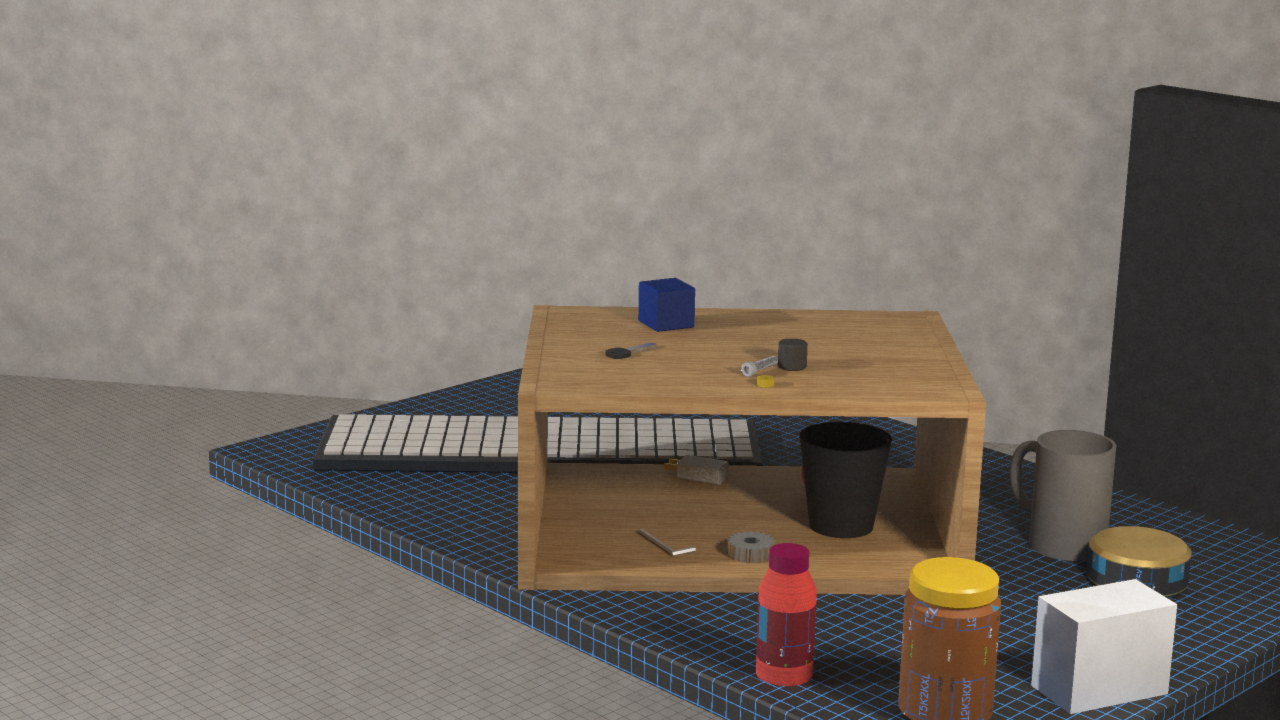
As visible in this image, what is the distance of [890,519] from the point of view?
5.958ft

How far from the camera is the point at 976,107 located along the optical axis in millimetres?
4287

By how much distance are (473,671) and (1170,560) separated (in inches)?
73.12

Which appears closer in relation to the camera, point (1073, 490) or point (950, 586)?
point (950, 586)

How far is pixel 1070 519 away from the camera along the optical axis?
1755 millimetres

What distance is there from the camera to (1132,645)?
1493 mm

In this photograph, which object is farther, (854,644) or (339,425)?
(339,425)

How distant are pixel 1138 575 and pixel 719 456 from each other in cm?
44.6

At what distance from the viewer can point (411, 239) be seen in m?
4.58

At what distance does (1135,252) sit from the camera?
3111 mm

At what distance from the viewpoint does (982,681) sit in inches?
56.92

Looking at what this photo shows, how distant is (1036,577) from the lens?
1729mm

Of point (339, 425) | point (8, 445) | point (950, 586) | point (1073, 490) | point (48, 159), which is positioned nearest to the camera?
point (950, 586)

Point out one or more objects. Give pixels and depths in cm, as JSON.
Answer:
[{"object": "plug", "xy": [699, 469], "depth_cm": 189.3}, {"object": "jar", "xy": [949, 640], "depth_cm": 143.0}]

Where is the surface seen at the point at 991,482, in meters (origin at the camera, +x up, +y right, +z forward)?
(-0.118, 0.339, 1.949)

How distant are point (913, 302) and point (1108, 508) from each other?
2.68 metres

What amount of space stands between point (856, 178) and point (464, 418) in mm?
2451

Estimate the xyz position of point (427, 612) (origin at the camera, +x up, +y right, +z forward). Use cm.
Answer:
(-44.8, -37.7, 357.9)
